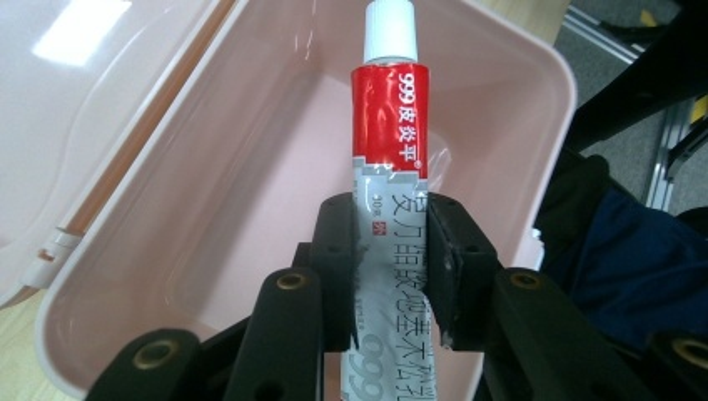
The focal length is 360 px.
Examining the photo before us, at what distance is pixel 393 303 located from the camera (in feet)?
0.31

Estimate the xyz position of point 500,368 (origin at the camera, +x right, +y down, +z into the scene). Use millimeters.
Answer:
(29, 33, 72)

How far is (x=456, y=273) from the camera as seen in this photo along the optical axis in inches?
3.00

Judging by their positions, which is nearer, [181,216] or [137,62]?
[181,216]

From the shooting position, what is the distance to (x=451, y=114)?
26.0 cm

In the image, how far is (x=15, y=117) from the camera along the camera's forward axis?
0.788ft

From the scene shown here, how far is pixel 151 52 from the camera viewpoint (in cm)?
26.5

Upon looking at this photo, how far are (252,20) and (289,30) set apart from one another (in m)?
0.07

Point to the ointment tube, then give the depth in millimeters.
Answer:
[393, 167], 96 millimeters

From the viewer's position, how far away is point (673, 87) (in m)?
0.38

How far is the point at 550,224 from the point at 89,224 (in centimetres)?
36.0

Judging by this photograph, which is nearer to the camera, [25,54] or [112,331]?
[112,331]

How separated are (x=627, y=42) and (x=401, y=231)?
139.7cm

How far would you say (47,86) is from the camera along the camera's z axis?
247 mm

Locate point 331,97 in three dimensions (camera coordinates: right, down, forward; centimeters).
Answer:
(-1.8, -8.1, 28.3)

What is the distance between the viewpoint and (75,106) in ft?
0.82

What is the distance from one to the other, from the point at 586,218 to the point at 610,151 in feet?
3.06

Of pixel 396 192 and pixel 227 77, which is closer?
pixel 396 192
